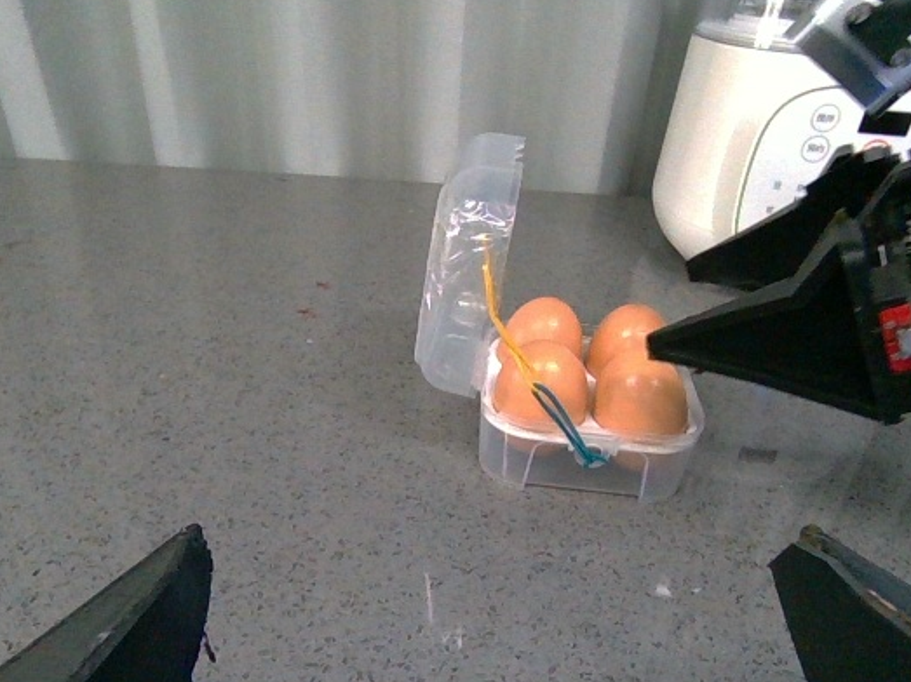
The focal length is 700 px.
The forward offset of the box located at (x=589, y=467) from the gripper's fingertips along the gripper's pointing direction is 0.174 m.
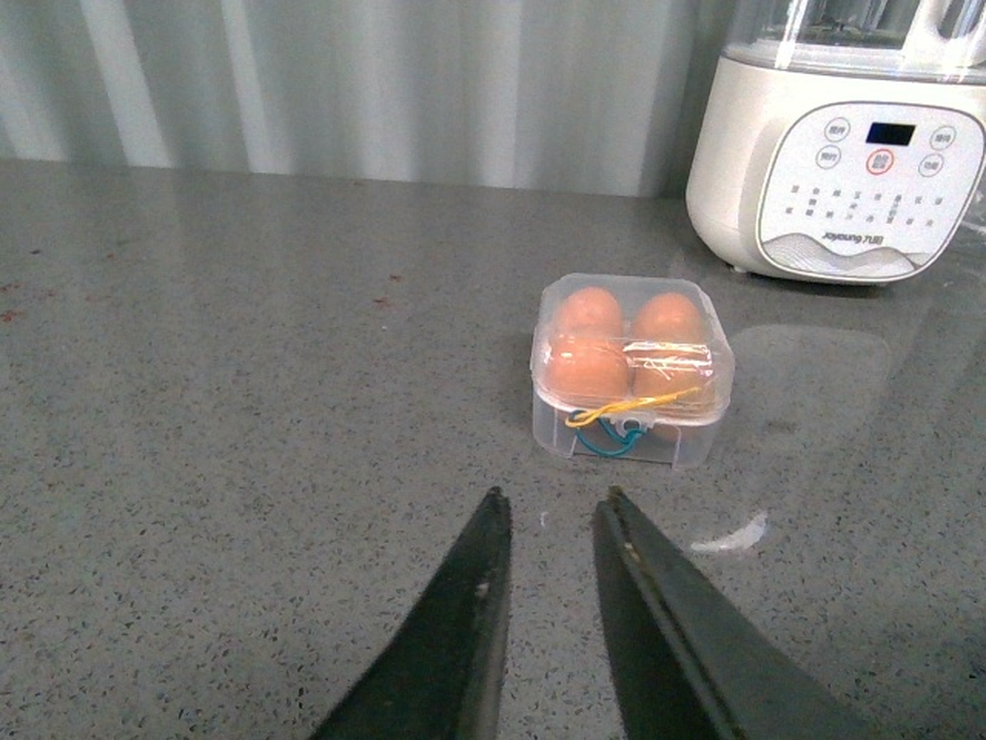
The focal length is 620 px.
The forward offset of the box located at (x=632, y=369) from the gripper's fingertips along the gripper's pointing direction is 0.189 m.
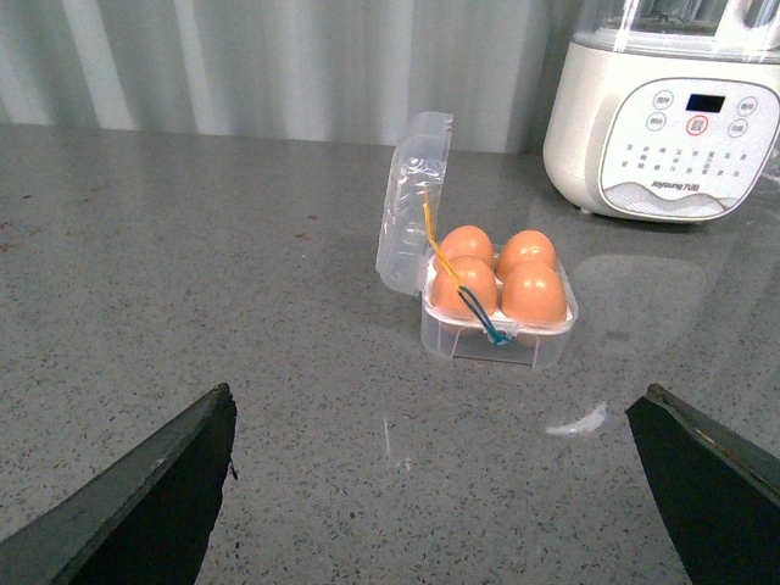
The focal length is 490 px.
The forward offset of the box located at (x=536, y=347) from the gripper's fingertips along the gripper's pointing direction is 0.177 m.
